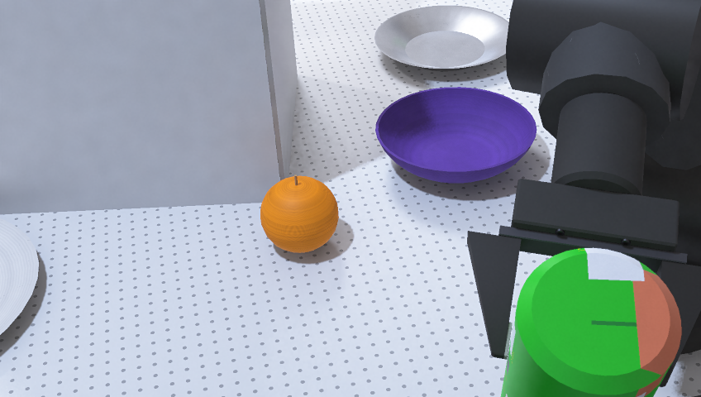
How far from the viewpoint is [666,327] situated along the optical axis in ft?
1.281

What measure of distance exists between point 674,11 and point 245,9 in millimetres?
407

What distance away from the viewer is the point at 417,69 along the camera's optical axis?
1151 mm

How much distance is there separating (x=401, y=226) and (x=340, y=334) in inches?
6.14

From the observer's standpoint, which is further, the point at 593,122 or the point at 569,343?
the point at 593,122

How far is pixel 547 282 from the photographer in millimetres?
406

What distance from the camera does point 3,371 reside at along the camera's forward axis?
2.519 feet

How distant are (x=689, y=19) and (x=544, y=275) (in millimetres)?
203

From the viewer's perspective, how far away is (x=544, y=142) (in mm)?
1004

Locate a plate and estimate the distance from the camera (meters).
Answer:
(443, 37), 1.209 meters

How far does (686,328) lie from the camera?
466 mm

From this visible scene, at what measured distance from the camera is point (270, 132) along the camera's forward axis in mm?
893

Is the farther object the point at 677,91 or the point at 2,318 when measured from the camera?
the point at 2,318

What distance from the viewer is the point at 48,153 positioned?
0.905 m

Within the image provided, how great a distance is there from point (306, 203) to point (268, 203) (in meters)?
0.037

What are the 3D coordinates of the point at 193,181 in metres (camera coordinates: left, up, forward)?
(0.157, 0.017, 0.926)

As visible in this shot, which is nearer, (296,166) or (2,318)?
(2,318)

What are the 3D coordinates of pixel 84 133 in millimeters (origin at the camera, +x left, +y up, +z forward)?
(255, 62, 892)
